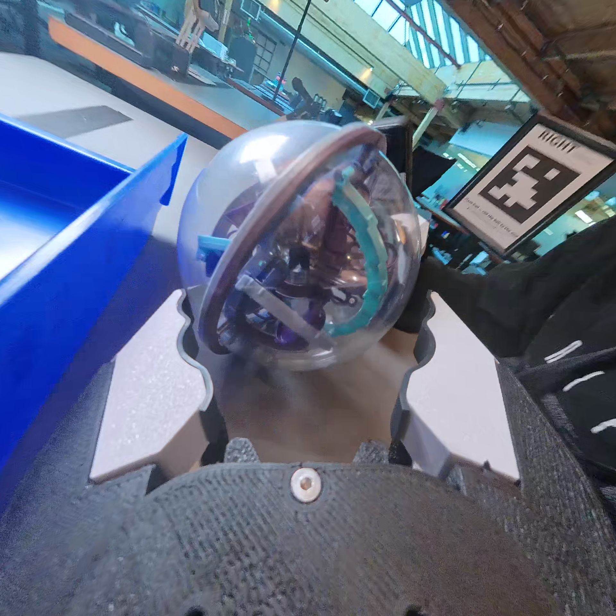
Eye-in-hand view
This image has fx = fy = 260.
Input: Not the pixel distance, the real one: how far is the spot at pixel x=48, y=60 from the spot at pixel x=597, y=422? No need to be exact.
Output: 151in
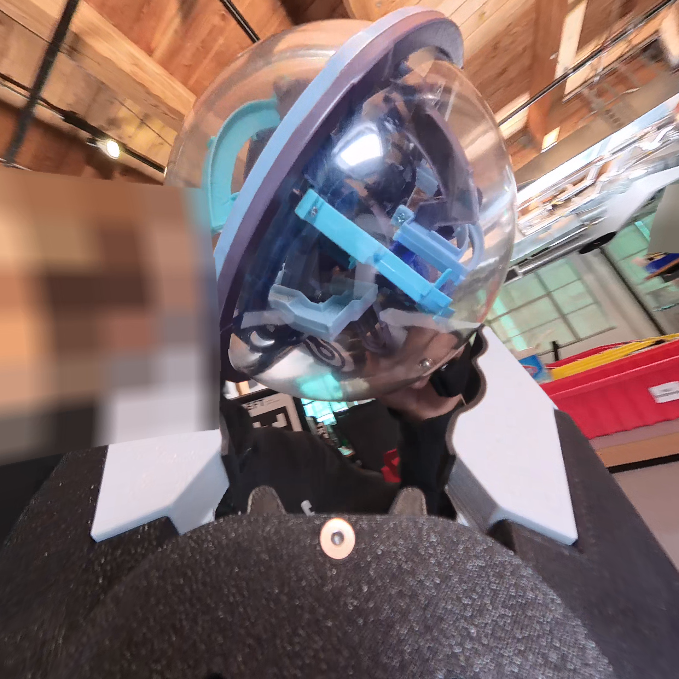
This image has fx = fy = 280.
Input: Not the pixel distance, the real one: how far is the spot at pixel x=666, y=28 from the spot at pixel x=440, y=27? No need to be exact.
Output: 205in
